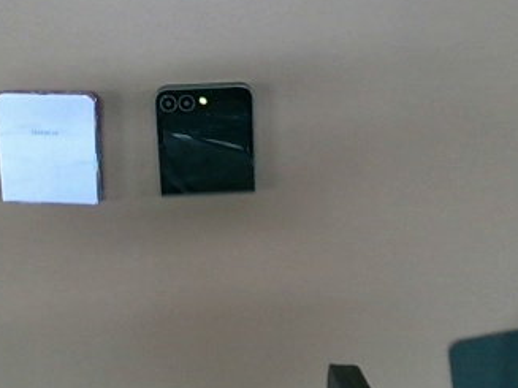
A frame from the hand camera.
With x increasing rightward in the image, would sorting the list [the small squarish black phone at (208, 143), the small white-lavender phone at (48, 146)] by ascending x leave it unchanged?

No

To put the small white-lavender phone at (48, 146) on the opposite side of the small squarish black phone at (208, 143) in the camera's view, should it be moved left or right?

Right

